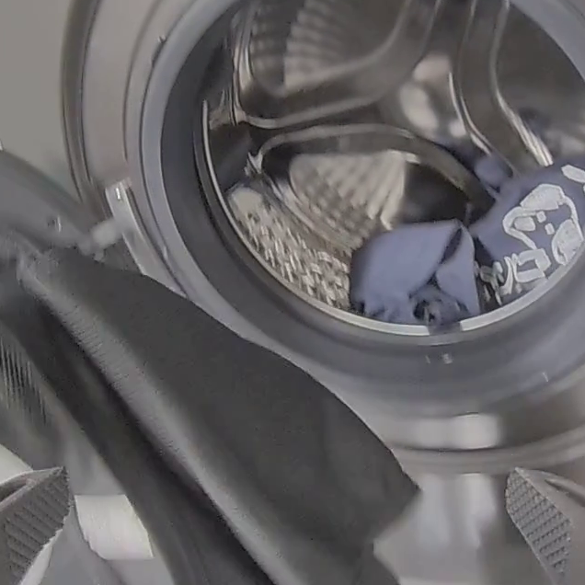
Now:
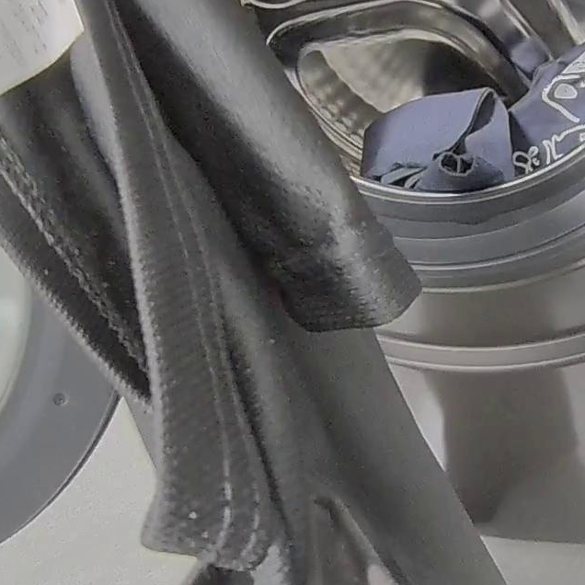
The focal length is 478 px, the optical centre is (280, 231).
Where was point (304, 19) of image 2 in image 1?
[295, 137]
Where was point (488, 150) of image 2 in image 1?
[456, 283]
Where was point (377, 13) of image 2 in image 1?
[360, 135]
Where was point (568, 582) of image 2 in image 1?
out of view
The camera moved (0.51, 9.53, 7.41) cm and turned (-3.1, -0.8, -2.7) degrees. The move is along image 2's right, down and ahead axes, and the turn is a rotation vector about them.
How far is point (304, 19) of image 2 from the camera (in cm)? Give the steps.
Match in image 1: (295, 137)
Lens distortion: too large to triangulate
Depth ≈ 53.9 cm
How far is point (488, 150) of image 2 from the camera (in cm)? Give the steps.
Match in image 1: (456, 283)
Lens distortion: too large to triangulate
Depth ≈ 35.6 cm
